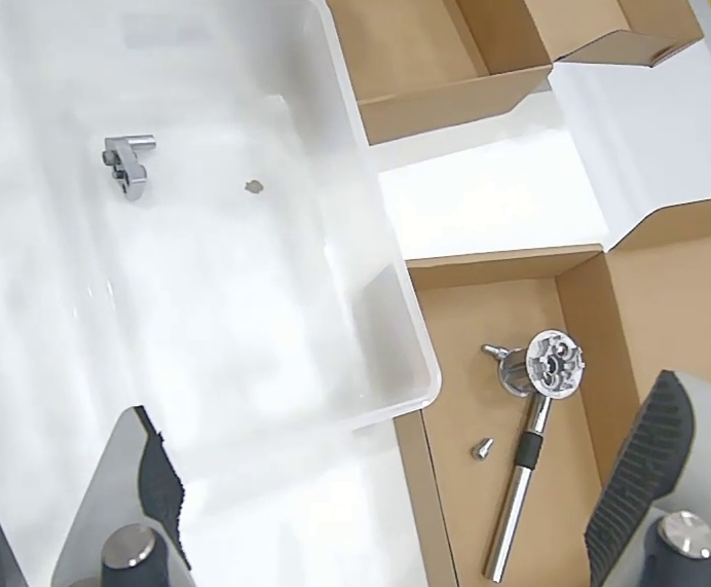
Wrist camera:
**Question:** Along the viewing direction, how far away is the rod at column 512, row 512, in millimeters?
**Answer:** Roughly 396 millimeters

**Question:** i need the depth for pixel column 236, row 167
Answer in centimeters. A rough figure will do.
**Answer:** Roughly 42 centimeters

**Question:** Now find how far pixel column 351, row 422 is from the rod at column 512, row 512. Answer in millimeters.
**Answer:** Roughly 198 millimeters

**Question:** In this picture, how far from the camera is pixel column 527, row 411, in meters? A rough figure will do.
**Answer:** Roughly 0.44 meters

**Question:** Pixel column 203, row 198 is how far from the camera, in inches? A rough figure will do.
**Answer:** Roughly 16 inches

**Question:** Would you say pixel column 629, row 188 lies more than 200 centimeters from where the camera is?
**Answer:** No

